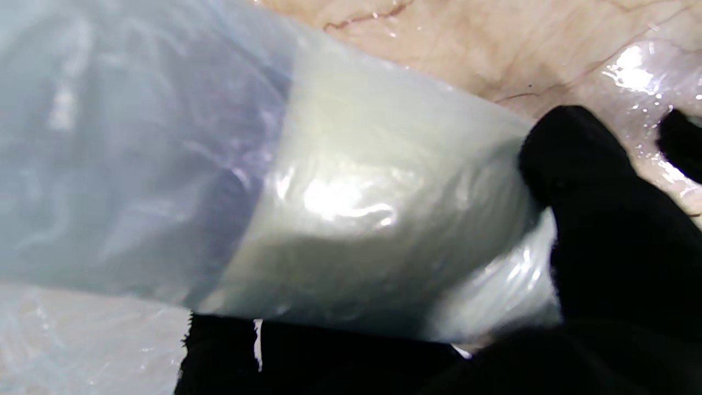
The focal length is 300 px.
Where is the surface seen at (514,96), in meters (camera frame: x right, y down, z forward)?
(0.075, -0.046, 0.136)

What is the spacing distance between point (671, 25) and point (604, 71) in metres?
0.03

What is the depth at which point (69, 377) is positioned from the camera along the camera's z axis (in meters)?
0.19

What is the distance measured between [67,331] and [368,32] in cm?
21.1

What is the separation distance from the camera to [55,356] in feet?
0.56

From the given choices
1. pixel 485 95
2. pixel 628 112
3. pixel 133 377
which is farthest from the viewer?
pixel 133 377

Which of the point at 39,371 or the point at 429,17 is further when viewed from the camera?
the point at 39,371

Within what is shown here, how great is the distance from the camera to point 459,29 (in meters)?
0.11

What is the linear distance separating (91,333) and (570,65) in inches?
11.05

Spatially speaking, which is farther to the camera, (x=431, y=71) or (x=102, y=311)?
(x=102, y=311)

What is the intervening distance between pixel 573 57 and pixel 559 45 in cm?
1.3

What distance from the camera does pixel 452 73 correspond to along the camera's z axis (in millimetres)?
117

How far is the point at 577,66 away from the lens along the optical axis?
5.29 inches

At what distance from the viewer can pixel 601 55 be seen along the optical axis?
134mm

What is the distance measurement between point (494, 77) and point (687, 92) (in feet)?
0.50

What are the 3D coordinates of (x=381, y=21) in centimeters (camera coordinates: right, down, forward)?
(1.0, -5.6, 9.6)

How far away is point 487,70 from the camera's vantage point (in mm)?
121

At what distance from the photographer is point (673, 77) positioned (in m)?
0.16

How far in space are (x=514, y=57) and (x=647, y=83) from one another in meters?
0.10

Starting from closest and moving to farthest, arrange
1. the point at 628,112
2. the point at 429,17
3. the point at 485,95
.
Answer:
the point at 429,17
the point at 485,95
the point at 628,112

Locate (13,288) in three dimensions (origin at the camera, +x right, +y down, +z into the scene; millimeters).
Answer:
(-145, 40, 126)

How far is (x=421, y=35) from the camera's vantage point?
103 mm

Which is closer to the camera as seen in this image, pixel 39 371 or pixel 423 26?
pixel 423 26
